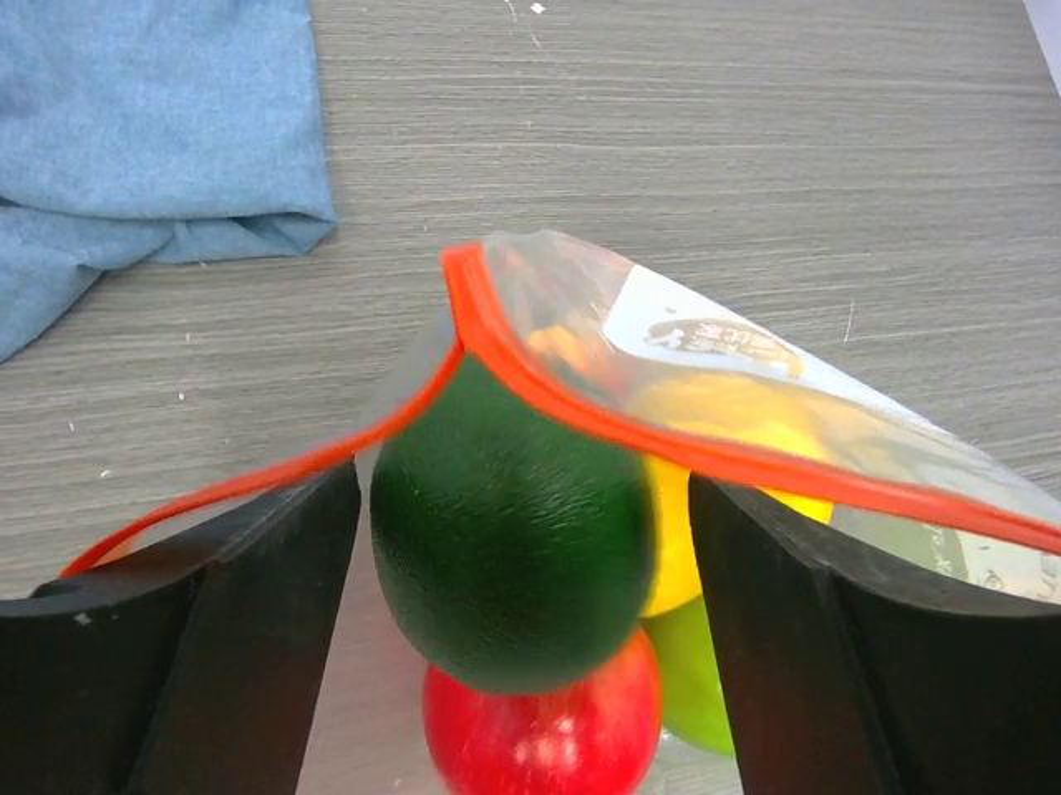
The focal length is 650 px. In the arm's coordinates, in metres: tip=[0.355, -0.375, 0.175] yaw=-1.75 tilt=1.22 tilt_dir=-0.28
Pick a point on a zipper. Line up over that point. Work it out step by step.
Zipper: at (564, 399)
Going straight down, the gripper lands at: (521, 474)
Offset right in the image: about 0.007 m
Offset up in the image: about 0.014 m
Image right, in the arm's axes = (cos(yaw), sin(yaw)) = (cos(-1.75), sin(-1.75)) = (-0.178, -0.984)
Image up, in the arm's axes = (-sin(yaw), cos(yaw)) = (0.984, -0.178)
Move = offset right * image right + offset up * image up = 0.007 * (-0.178, -0.984) + 0.014 * (0.984, -0.178) = (0.013, -0.009) m
Target = tip + move = (0.355, -0.375) + (0.013, -0.009) = (0.368, -0.384) m
Length of the move = sqrt(0.013^2 + (-0.009)^2) = 0.016 m
Lined up before the move (within 0.02 m)? 0.016 < 0.02, so yes
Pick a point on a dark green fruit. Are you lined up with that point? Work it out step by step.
Dark green fruit: at (511, 530)
Going straight down, the gripper lands at: (521, 474)
Offset right in the image: about -0.006 m
Offset up in the image: about -0.014 m
Image right, in the arm's axes = (cos(yaw), sin(yaw)) = (cos(-1.75), sin(-1.75)) = (-0.178, -0.984)
Image up, in the arm's axes = (-sin(yaw), cos(yaw)) = (0.984, -0.178)
Move = offset right * image right + offset up * image up = -0.006 * (-0.178, -0.984) + (-0.014) * (0.984, -0.178) = (-0.013, 0.008) m
Target = tip + move = (0.355, -0.375) + (-0.013, 0.008) = (0.342, -0.367) m
Length of the move = sqrt((-0.013)^2 + 0.008^2) = 0.015 m
Lined up (within 0.02 m)? 0.015 < 0.02, so yes
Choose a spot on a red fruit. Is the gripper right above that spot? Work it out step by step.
Red fruit: at (539, 736)
Going straight down, the gripper lands at: (521, 474)
Offset right in the image: about 0.018 m
Offset up in the image: about -0.062 m
Image right, in the arm's axes = (cos(yaw), sin(yaw)) = (cos(-1.75), sin(-1.75)) = (-0.178, -0.984)
Image up, in the arm's axes = (-sin(yaw), cos(yaw)) = (0.984, -0.178)
Move = offset right * image right + offset up * image up = 0.018 * (-0.178, -0.984) + (-0.062) * (0.984, -0.178) = (-0.064, -0.007) m
Target = tip + move = (0.355, -0.375) + (-0.064, -0.007) = (0.291, -0.382) m
Length of the move = sqrt((-0.064)^2 + (-0.007)^2) = 0.064 m
Lined up (within 0.02 m)? 0.064 >= 0.02, so no
